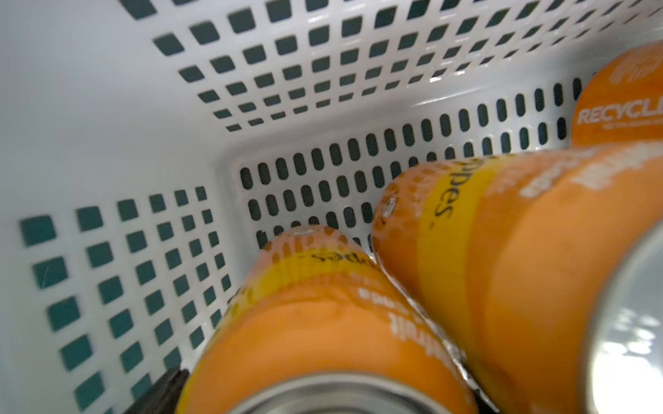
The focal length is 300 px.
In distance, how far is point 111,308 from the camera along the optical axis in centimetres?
8.3

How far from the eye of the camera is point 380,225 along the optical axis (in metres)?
0.128

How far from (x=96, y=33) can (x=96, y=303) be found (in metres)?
0.065

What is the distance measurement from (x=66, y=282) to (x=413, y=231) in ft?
0.322

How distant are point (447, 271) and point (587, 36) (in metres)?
0.141

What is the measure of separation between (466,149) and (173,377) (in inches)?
6.24

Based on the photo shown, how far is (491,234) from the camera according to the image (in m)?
0.066

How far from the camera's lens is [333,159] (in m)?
0.158

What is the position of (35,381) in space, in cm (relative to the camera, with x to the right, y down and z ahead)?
(-6.7, 3.7, 6.3)

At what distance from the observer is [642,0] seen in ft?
0.430

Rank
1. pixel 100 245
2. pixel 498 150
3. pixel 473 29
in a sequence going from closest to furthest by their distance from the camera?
pixel 100 245
pixel 473 29
pixel 498 150

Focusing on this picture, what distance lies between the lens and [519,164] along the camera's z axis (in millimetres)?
78

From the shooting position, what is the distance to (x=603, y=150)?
66mm

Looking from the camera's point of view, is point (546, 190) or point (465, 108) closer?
point (546, 190)

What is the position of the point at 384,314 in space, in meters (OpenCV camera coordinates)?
(0.010, 0.019, 0.059)

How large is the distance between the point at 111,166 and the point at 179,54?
0.039 meters

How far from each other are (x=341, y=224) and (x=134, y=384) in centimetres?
10.7

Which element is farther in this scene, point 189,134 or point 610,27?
point 610,27

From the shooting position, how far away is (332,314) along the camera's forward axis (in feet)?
0.184

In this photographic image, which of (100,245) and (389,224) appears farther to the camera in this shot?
(389,224)

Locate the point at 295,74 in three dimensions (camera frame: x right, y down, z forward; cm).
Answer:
(-1.3, -4.5, 11.0)

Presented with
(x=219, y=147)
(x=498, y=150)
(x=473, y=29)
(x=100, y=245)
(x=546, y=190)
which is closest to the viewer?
(x=546, y=190)

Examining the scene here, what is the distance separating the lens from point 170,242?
11.1 centimetres
